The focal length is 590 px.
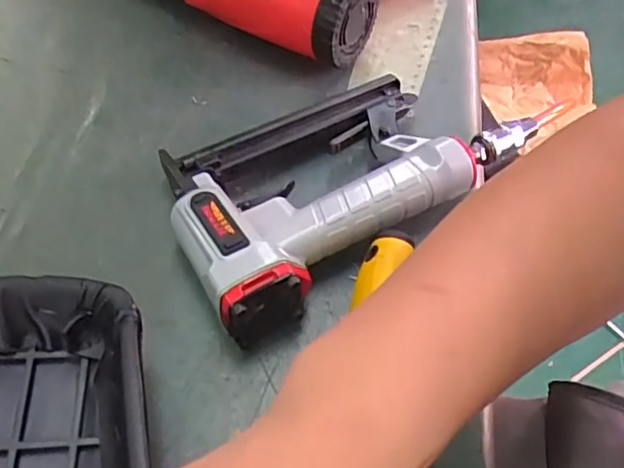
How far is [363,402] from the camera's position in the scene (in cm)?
19.0

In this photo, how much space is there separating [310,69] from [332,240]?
177 mm

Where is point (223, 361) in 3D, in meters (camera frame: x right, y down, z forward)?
(-0.049, 0.071, 0.329)

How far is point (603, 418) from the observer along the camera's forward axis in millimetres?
378

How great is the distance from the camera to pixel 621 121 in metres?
0.27

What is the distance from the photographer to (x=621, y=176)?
0.829ft

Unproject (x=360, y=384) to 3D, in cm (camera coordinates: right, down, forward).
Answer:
(1.6, 4.9, 19.4)

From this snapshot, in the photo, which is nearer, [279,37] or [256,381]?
[256,381]

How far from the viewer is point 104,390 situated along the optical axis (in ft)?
0.89

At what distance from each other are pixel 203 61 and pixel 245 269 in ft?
0.73

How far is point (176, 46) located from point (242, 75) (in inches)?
2.54

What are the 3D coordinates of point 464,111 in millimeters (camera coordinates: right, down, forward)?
(117, -94, 452)

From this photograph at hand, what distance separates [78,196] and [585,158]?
0.30 m

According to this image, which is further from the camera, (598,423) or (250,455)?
(598,423)

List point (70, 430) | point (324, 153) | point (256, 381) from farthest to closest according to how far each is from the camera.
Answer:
point (324, 153), point (256, 381), point (70, 430)

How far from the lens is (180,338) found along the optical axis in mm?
335

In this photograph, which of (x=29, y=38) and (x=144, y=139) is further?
(x=29, y=38)

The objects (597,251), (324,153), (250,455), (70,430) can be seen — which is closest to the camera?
(250,455)

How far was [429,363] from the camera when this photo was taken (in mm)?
198

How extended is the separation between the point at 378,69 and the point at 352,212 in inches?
6.88

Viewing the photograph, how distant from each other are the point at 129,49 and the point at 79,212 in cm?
16.0

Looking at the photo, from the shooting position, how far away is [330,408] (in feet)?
0.63

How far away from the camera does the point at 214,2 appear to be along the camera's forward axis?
45.1 centimetres
